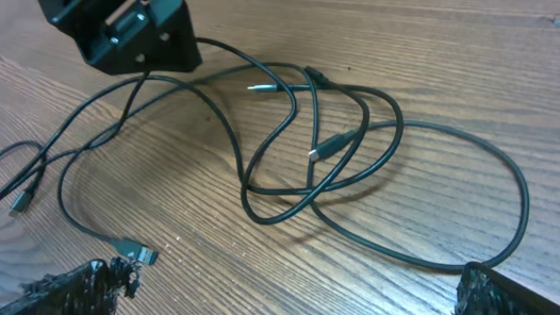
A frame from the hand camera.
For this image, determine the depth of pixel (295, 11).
0.398 metres
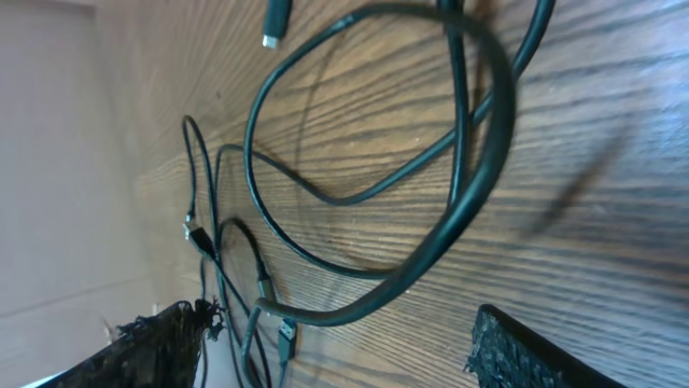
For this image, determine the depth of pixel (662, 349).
0.095 metres
